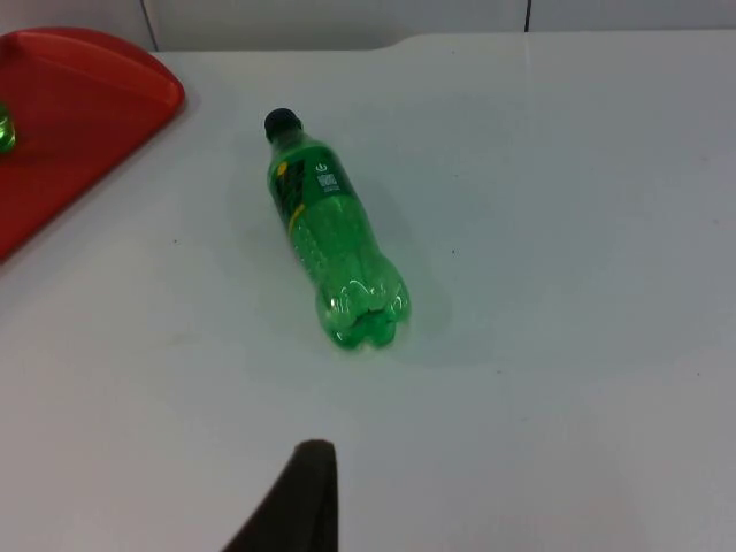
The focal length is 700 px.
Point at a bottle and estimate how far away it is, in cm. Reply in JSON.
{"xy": [361, 290], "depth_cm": 44.9}
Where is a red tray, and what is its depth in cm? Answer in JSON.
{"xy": [85, 94], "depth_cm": 68.1}
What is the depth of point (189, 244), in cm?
54.7
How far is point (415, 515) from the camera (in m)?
0.40
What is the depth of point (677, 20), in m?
0.70
